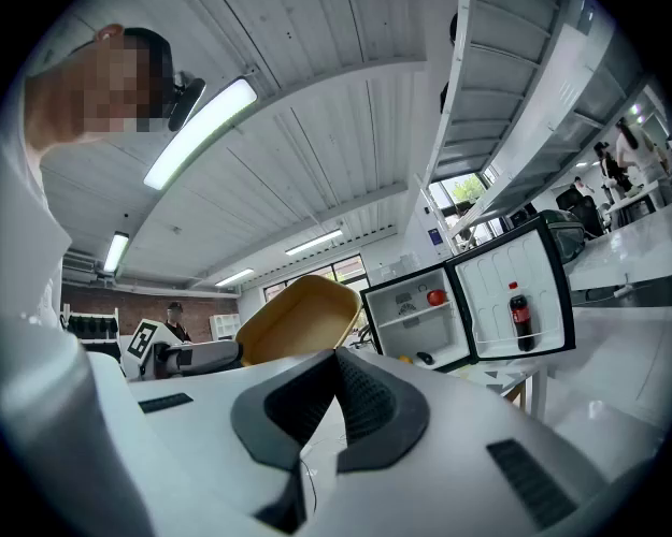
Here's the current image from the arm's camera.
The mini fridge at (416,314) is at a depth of 0.65 m.
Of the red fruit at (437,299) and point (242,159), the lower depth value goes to the red fruit at (437,299).
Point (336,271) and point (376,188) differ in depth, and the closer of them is point (376,188).
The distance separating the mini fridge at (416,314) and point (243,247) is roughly 3.39 m.
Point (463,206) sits 3.81 m from the camera.
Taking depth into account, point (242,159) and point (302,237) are 2.09 m apart.
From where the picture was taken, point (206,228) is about 2.14 m away.
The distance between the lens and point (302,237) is 3.40 m.
